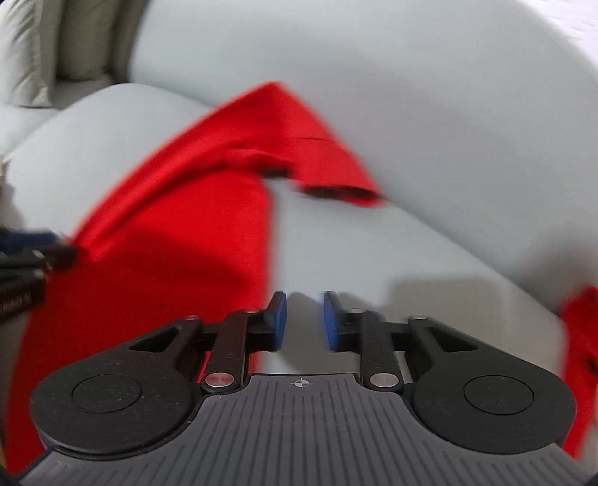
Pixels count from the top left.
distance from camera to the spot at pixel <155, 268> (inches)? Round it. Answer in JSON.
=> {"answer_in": 6}
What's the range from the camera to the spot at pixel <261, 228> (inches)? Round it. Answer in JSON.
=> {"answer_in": 9}
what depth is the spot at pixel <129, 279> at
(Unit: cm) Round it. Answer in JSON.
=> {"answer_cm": 15}
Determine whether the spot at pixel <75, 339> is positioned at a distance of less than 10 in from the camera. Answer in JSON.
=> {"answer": true}
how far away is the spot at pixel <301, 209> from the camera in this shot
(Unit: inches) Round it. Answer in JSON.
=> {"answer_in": 10}
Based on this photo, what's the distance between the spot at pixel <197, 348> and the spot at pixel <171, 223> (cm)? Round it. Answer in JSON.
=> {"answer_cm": 13}
